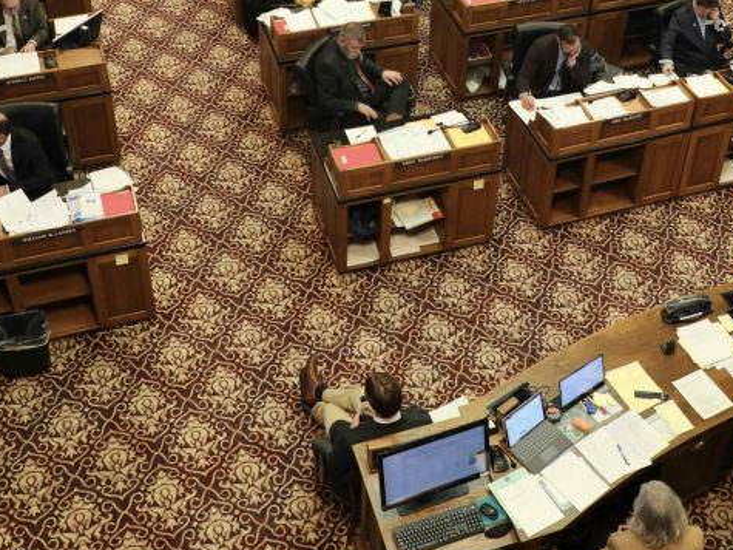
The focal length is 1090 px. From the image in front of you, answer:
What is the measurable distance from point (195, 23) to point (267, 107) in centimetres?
180

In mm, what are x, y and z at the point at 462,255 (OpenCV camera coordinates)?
(730, -147, 8251)

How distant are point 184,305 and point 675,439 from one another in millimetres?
3660

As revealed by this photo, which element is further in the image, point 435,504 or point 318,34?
point 318,34

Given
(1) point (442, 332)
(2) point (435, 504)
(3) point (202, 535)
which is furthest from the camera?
(1) point (442, 332)

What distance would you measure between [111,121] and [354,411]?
146 inches

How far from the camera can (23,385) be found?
7233 mm

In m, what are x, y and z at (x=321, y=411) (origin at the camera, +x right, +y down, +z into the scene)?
(-0.27, 0.82, 6.57)

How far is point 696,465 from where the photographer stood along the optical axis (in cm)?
621

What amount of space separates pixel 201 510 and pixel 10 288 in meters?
1.96

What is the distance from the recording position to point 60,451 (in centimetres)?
681

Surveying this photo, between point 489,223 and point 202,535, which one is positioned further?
point 489,223

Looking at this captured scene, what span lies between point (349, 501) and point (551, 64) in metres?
4.18

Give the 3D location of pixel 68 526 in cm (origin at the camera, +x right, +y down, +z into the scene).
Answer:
(-170, 144, 637)

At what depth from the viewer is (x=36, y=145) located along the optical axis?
24.7 ft

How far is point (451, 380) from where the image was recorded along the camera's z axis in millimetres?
7275

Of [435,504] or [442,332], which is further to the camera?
[442,332]

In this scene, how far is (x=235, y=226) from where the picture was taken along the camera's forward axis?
8515mm

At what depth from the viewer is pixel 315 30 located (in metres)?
8.87

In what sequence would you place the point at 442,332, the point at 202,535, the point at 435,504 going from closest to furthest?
the point at 435,504, the point at 202,535, the point at 442,332

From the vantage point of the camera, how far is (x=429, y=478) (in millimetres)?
5245

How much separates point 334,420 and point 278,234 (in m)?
2.52

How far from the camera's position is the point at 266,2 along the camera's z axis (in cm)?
1029
